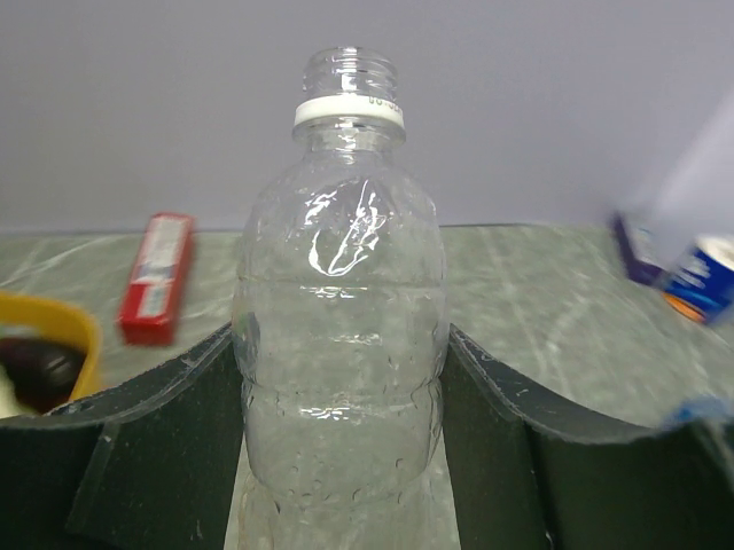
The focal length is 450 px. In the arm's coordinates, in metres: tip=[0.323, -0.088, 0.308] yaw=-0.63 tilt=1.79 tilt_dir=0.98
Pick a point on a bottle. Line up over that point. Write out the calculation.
Bottle: at (340, 321)
Going straight down, the gripper lands at: (347, 331)
Offset right in the image ≈ -0.006 m
Offset up in the image ≈ -0.032 m (measured parallel to the ground, though from here the point appears above the landing spot)
Image right, in the arm's axes = (cos(yaw), sin(yaw)) = (cos(-0.63), sin(-0.63)) = (0.808, -0.589)
Image up, in the arm's axes = (-sin(yaw), cos(yaw)) = (0.589, 0.808)
Move = offset right * image right + offset up * image up = -0.006 * (0.808, -0.589) + (-0.032) * (0.589, 0.808) = (-0.024, -0.022) m
New position = tip + move = (0.323, -0.088) + (-0.024, -0.022) = (0.299, -0.110) m
Distance to move = sqrt((-0.024)^2 + (-0.022)^2) = 0.033 m
Lined up before moving (within 0.02 m)? 0.033 >= 0.02, so no
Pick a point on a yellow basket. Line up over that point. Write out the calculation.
Yellow basket: at (60, 321)
Going straight down, the gripper lands at: (347, 331)
Offset right in the image ≈ -0.208 m
Offset up in the image ≈ 0.149 m
Image right, in the arm's axes = (cos(yaw), sin(yaw)) = (cos(-0.63), sin(-0.63)) = (0.808, -0.589)
Image up, in the arm's axes = (-sin(yaw), cos(yaw)) = (0.589, 0.808)
Move = offset right * image right + offset up * image up = -0.208 * (0.808, -0.589) + 0.149 * (0.589, 0.808) = (-0.080, 0.243) m
New position = tip + move = (0.323, -0.088) + (-0.080, 0.243) = (0.243, 0.155) m
Distance to move = sqrt((-0.080)^2 + 0.243^2) = 0.256 m
Lined up before moving (within 0.02 m)? 0.256 >= 0.02, so no
